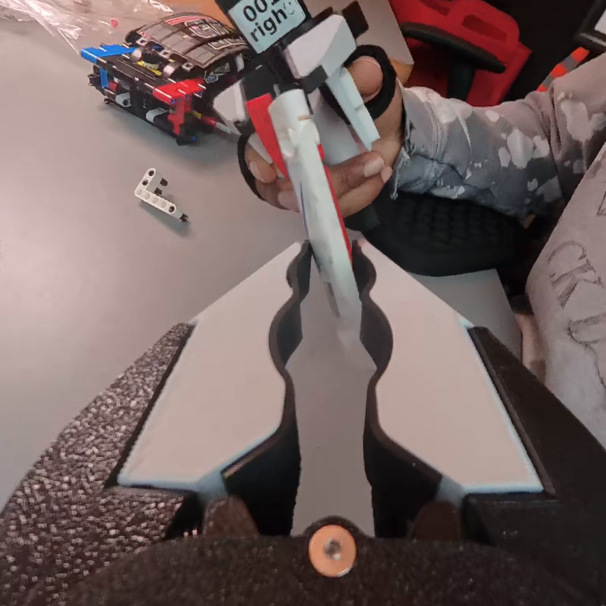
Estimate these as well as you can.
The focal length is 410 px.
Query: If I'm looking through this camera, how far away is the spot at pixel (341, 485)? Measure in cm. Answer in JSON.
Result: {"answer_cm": 19.9}
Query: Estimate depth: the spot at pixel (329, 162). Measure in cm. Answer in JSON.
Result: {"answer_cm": 24.6}
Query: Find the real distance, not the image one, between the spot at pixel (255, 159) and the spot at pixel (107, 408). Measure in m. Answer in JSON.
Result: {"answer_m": 0.160}
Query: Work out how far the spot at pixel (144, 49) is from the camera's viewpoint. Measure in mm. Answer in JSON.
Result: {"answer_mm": 345}
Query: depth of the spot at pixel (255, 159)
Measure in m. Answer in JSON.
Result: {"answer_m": 0.208}
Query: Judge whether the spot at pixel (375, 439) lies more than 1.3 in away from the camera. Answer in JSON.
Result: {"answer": true}
